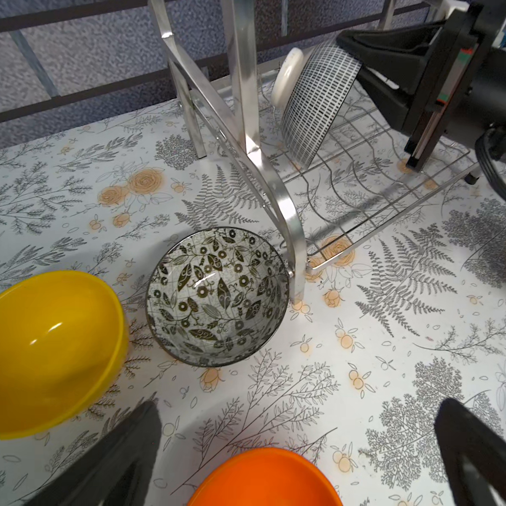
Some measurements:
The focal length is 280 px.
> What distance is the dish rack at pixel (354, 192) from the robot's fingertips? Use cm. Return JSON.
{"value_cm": 32.4}
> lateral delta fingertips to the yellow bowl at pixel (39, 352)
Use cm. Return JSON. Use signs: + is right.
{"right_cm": -21.6}
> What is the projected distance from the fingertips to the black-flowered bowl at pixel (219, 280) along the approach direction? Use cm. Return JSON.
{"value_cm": 18.6}
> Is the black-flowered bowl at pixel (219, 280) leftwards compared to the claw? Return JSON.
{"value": true}
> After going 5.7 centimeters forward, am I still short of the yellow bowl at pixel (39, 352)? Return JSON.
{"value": true}
